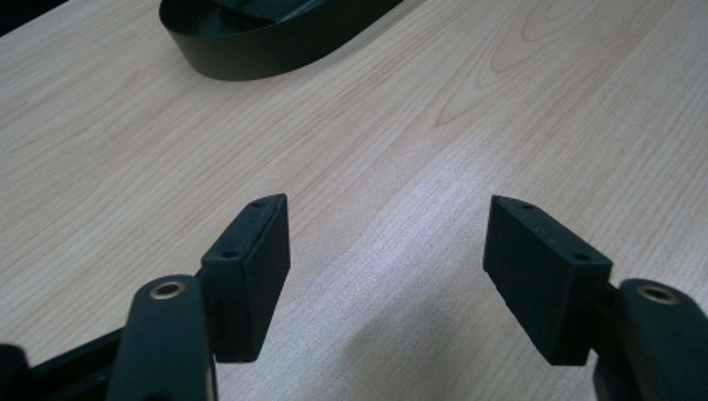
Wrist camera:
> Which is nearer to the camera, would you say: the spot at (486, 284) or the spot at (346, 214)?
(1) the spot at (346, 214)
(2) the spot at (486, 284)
2
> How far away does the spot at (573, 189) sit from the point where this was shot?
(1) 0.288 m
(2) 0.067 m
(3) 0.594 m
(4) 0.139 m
4
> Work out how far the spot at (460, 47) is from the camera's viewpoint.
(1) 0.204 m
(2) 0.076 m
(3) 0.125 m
1
